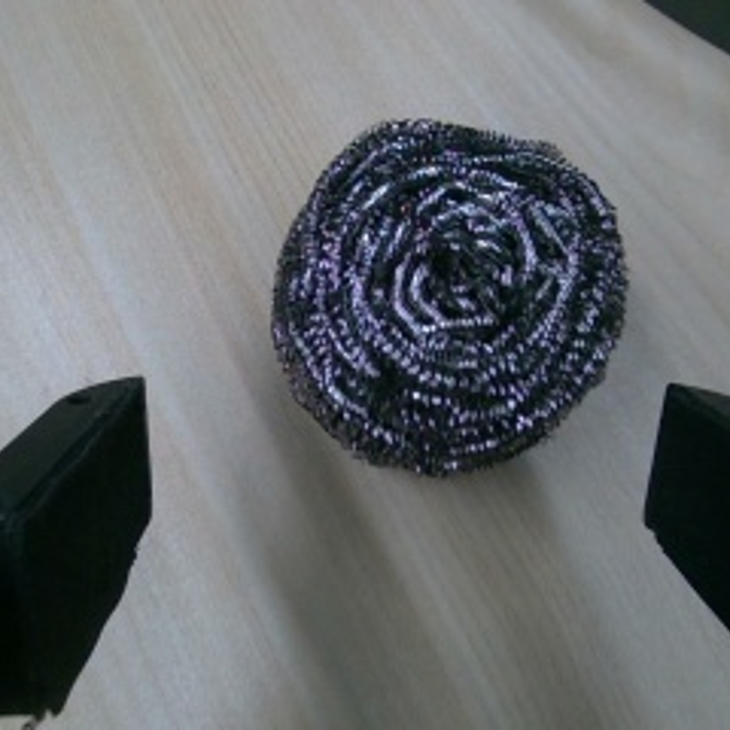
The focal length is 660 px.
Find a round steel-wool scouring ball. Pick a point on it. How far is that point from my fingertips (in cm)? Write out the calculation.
Where the fingertips would meet: at (385, 403), depth ≈ 11.2 cm
Round steel-wool scouring ball: at (448, 305), depth ≈ 10.1 cm
Forward = object depth - fingertip depth = 10.1 - 11.2 = -1.1 cm
Right of the fingertips ≈ 0.9 cm
Down from the fingertips ≈ -1.5 cm
Total distance = √(forward² + right² + down²) = √((-1.1)² + 0.9² + (-1.5)²) = 2.1 cm
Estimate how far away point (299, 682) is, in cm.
12.8
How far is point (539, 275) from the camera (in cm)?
10.1
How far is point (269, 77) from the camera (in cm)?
15.2
